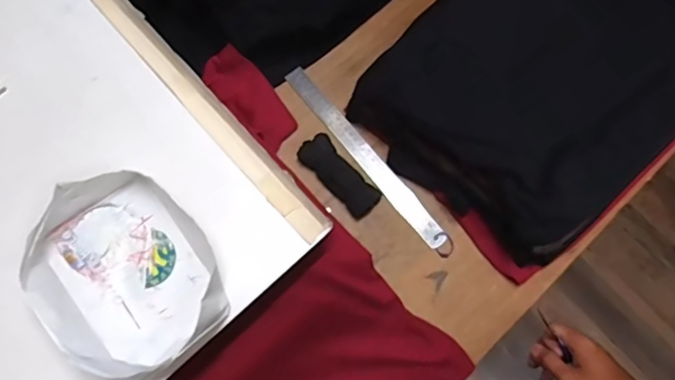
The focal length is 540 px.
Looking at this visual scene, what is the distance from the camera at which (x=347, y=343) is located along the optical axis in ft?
2.186

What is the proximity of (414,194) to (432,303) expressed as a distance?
14.9 centimetres

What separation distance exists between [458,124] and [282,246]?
277 mm

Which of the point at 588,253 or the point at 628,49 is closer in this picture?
the point at 628,49

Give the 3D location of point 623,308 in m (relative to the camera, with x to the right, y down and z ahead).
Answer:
(0.796, 0.330, 1.493)

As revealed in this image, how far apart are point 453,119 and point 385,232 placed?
0.176 metres

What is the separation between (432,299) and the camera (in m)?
0.709

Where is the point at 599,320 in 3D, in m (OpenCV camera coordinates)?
(0.726, 0.361, 1.486)

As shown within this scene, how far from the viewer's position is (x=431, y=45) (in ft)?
2.309

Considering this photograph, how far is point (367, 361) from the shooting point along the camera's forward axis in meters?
0.667

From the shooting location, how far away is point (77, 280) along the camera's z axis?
0.534 m

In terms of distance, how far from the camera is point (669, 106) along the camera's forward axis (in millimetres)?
689

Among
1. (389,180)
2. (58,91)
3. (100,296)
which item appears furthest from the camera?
(389,180)

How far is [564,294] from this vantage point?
1.501 meters

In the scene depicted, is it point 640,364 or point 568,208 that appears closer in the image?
point 568,208

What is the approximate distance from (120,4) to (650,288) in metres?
1.518

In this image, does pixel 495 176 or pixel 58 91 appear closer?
pixel 58 91

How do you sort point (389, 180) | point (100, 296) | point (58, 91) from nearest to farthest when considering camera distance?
1. point (100, 296)
2. point (58, 91)
3. point (389, 180)

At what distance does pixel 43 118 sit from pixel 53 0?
146 mm

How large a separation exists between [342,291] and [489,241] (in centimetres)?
21.8

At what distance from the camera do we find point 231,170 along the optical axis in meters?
0.578

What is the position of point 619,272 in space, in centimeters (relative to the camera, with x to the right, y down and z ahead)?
(79.9, 23.5, 151.7)

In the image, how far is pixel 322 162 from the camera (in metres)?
0.748
